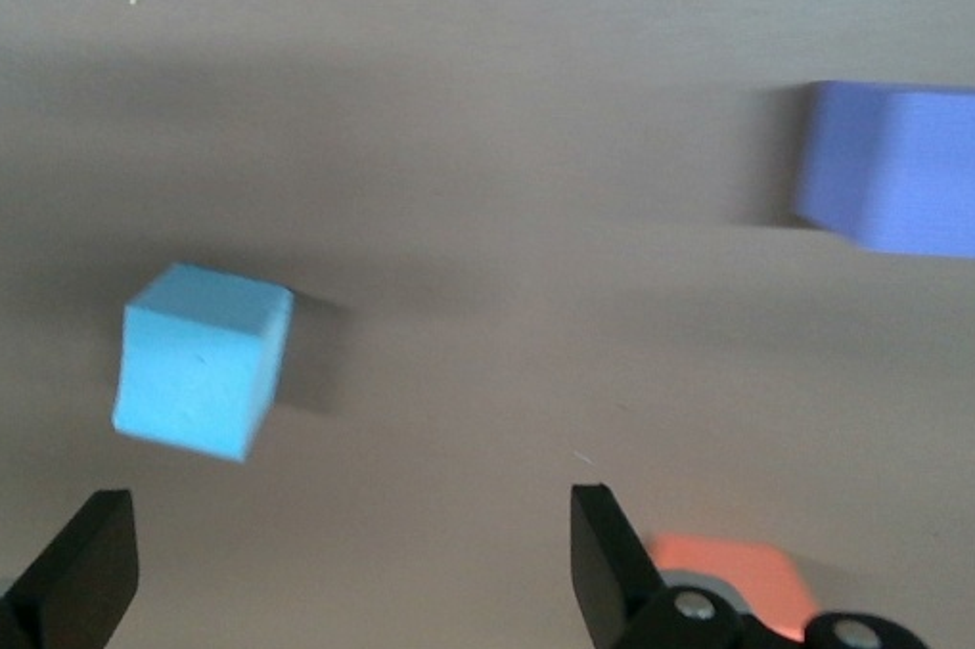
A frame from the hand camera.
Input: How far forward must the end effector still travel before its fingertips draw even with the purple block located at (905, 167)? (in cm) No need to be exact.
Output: About 11 centimetres, forward only.
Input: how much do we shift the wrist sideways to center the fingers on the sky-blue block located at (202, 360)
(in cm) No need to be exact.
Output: Probably 7 centimetres left.
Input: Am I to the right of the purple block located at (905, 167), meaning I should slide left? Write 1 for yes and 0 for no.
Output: 0
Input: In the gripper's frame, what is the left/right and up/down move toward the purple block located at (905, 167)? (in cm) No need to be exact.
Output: You'd move 19 centimetres right and 7 centimetres up.
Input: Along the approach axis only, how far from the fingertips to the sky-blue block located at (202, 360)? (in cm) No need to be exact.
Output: 14 centimetres ahead.
